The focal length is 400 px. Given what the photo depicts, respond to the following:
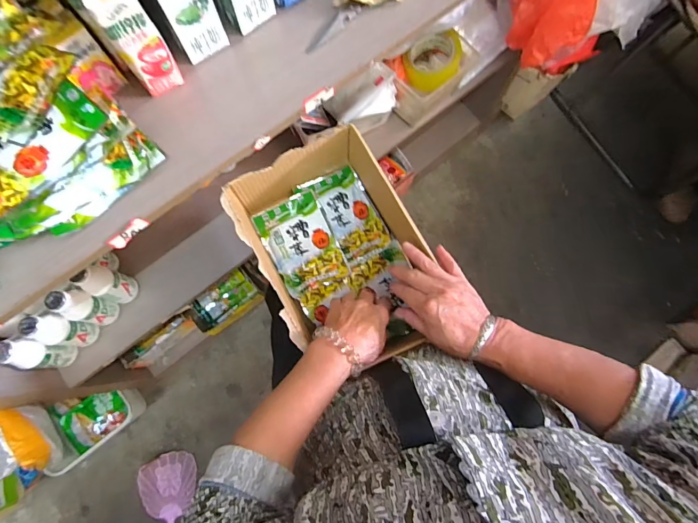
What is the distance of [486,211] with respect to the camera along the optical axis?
4.000 ft

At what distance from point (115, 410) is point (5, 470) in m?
0.409

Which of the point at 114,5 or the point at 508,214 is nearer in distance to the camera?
the point at 114,5

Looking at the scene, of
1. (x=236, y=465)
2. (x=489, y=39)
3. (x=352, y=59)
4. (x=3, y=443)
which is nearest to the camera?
(x=236, y=465)

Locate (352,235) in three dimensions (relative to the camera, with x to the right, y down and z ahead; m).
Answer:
(0.006, -0.042, 0.631)

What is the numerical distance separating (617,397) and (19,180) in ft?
2.030

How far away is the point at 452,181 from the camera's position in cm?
130.0

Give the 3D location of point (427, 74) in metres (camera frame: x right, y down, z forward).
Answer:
(0.152, -0.361, 0.764)

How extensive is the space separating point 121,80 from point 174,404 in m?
0.866

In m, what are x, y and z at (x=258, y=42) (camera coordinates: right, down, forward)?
(-0.118, -0.286, 0.515)

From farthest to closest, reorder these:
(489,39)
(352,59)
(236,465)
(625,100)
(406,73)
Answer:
(625,100)
(489,39)
(406,73)
(352,59)
(236,465)

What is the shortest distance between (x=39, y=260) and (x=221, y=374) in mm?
734

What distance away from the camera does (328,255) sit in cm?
61.2

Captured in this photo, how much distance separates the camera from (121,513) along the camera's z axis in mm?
1022

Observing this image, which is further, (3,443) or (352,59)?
(3,443)

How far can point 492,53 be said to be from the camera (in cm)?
85.1

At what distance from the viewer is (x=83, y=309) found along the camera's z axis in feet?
2.085

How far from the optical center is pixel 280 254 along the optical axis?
61.6 cm

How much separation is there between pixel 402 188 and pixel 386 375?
0.688 meters

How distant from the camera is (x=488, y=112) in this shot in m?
1.247

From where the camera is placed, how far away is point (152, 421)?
41.96 inches

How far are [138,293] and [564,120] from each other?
1395 millimetres

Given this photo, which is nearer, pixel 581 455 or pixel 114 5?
pixel 581 455
